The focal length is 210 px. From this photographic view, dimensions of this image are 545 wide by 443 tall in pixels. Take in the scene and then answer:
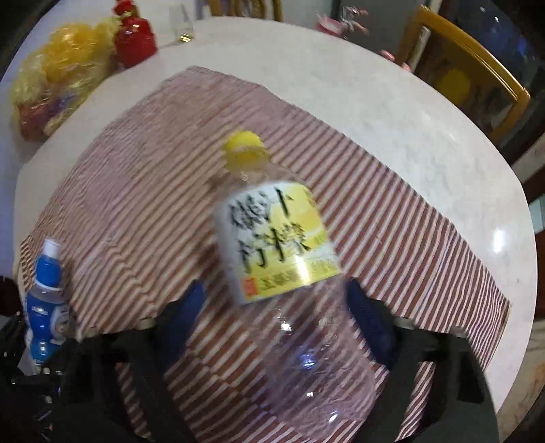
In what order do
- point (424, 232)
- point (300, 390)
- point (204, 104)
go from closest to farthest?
point (300, 390) → point (424, 232) → point (204, 104)

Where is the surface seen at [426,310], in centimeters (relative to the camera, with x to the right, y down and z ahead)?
(10.9, 6.2, 11.3)

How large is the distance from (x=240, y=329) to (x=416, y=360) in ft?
0.305

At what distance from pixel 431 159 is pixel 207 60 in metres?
0.306

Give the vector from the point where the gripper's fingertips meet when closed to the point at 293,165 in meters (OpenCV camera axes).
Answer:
(0.012, -0.080, 0.019)

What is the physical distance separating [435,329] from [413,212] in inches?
3.67

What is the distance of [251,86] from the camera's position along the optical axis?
0.184 m

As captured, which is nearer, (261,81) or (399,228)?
(399,228)

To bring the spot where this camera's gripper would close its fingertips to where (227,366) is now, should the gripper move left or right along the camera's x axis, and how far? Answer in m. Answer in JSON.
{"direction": "left", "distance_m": 0.030}

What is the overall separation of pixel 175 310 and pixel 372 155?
0.573 ft

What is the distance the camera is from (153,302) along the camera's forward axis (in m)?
0.112

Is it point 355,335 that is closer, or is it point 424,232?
point 355,335

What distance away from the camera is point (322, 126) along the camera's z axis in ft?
0.538

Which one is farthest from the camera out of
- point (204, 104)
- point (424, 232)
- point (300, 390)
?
point (204, 104)

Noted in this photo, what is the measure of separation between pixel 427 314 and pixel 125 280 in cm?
21.7

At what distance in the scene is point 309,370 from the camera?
94 mm

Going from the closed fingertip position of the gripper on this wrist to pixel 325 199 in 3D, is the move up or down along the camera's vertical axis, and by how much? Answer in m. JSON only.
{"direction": "up", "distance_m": 0.054}

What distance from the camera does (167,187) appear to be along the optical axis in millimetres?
140

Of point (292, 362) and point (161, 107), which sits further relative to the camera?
point (161, 107)

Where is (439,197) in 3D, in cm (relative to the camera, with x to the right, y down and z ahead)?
(14.8, -2.5, 14.6)

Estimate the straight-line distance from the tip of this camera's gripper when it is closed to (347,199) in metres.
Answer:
0.074

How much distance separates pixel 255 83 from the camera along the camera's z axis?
186mm

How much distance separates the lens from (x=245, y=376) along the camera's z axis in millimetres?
99

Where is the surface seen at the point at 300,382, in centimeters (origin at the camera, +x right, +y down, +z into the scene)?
(1.4, 8.9, 9.3)

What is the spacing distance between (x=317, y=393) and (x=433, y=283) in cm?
11.3

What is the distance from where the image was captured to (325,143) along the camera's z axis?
157mm

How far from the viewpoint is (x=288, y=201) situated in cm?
8.8
